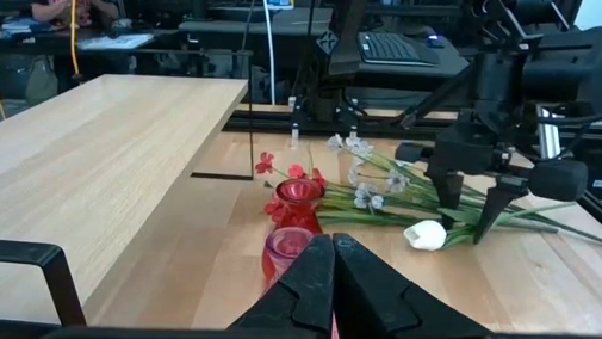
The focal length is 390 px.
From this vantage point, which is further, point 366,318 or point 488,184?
point 488,184

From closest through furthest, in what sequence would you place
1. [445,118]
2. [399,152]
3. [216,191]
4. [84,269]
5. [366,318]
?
[366,318] < [84,269] < [399,152] < [216,191] < [445,118]

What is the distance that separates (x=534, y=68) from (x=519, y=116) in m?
0.049

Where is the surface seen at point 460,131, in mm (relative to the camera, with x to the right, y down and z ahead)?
(165, -38, 409)

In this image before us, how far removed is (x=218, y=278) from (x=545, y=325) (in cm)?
31.6

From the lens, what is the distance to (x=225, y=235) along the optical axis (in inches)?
18.08

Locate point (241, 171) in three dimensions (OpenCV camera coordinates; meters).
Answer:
(-0.095, 0.003, 0.609)

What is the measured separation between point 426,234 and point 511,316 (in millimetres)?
113

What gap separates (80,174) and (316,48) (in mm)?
496

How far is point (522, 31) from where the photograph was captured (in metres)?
0.384

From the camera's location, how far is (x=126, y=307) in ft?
1.159

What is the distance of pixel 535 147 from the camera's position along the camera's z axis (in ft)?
2.299

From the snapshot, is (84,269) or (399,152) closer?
(84,269)

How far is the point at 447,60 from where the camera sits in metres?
1.069

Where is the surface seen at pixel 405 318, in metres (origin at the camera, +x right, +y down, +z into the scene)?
(0.017, 0.024, 0.061)

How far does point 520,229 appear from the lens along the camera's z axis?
1.610 ft

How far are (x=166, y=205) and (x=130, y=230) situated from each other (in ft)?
0.131

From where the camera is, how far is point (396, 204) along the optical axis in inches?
19.60

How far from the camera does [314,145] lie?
703 millimetres

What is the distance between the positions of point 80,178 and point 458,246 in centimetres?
39.9

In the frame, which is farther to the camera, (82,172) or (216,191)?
(216,191)

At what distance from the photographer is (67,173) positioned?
0.285 m

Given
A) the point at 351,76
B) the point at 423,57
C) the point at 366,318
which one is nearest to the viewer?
the point at 366,318
